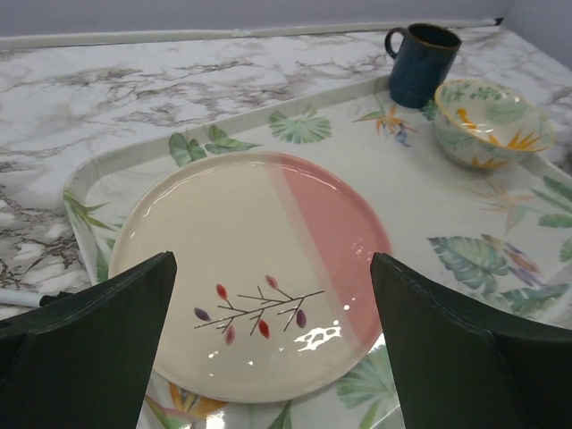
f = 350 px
Measure the pink-and-cream plate at <273, 240> to the tray at <487, 234>, straight line. I need it in meters.
0.199 metres

check: width of the floral bowl < 0.2 metres?
yep

Looking at this photo, what's the depth of the pink-and-cream plate in meters?
0.276 metres

